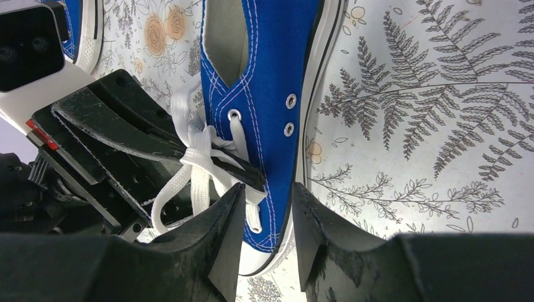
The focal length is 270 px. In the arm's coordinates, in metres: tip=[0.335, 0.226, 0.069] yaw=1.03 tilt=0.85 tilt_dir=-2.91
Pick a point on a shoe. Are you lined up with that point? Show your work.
Shoe: at (267, 41)
Where the gripper would land if lowered vertically: (324, 157)
Error right in the picture ≈ -0.004 m
Error up in the picture ≈ 0.075 m
Picture right, in the arm's axes = (cos(yaw), sin(yaw)) = (cos(1.03), sin(1.03)) = (0.515, 0.857)
Picture up, in the arm's axes = (-sin(yaw), cos(yaw)) = (-0.857, 0.515)
Move = error right * picture right + error up * picture up = -0.004 * (0.515, 0.857) + 0.075 * (-0.857, 0.515) = (-0.066, 0.035) m
Goal = tip + move = (0.335, 0.226) + (-0.066, 0.035) = (0.269, 0.261) m
Distance to move = sqrt((-0.066)^2 + 0.035^2) = 0.075 m
Lined up (within 0.02 m)? 0.075 >= 0.02, so no
